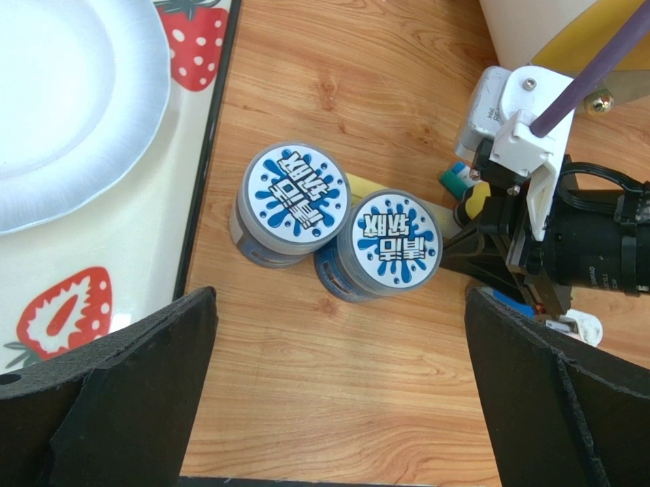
> Give the lateral move that would center the gripper on the white plate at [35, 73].
190 millimeters to the left
> Measured only along the gripper's pointing direction, how far away from the fingertips is the white plate?
172 millimeters
